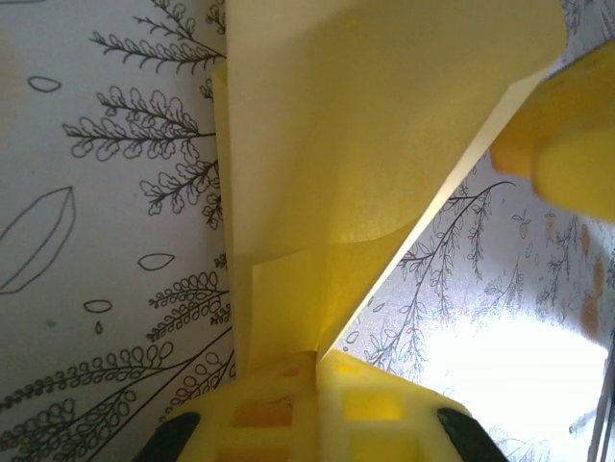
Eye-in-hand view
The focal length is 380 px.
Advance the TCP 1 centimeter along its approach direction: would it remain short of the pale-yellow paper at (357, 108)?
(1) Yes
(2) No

(1) Yes

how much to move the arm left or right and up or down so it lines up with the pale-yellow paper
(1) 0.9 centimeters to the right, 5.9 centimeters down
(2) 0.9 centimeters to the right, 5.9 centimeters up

(2) 0.9 centimeters to the right, 5.9 centimeters up

